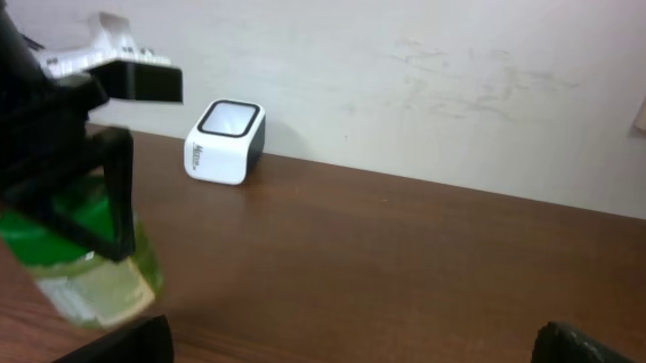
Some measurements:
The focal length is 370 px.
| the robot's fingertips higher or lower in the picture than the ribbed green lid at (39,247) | Lower |
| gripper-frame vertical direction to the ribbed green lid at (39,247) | Down |
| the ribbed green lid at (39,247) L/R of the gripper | Left |
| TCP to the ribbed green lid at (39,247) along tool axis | 11.3 cm |
